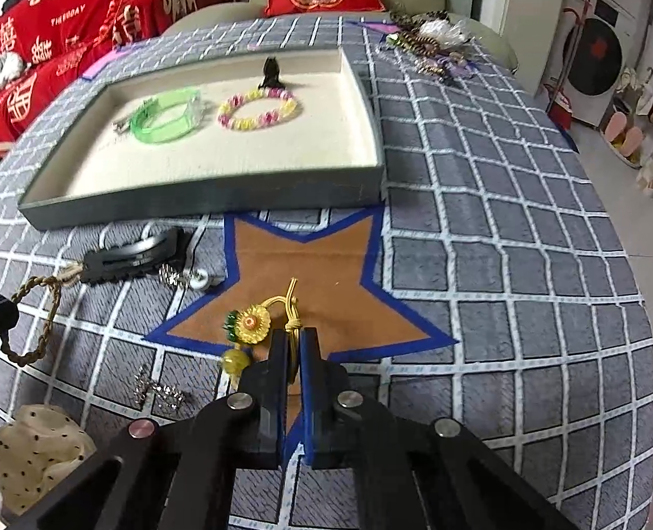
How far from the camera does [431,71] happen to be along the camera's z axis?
322mm

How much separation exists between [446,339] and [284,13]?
3.658 feet

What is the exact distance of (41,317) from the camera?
0.507 ft

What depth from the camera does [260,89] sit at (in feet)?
0.90

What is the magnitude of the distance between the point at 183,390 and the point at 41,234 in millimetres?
203

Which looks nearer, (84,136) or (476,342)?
(476,342)

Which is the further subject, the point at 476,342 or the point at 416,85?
the point at 416,85

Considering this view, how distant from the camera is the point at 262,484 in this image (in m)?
0.12

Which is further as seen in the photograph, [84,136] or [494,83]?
[494,83]

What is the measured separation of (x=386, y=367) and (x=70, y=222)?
248 mm

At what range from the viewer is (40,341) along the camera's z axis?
0.460 feet

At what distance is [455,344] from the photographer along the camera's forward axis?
6.14 inches

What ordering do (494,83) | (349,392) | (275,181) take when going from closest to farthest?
(349,392) → (275,181) → (494,83)

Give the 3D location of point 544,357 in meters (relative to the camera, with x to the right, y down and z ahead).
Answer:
(0.130, 0.054, 0.149)

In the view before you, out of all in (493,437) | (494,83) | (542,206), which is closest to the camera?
(493,437)

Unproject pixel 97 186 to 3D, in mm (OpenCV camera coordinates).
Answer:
(-196, -68, 215)

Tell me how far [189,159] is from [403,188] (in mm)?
167

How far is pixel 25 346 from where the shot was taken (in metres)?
0.14

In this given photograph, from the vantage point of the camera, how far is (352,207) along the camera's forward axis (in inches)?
8.01

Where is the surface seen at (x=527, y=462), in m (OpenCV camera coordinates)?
(0.111, 0.105, 0.119)

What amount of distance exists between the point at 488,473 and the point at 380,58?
42.1 centimetres

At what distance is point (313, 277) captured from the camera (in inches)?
6.96
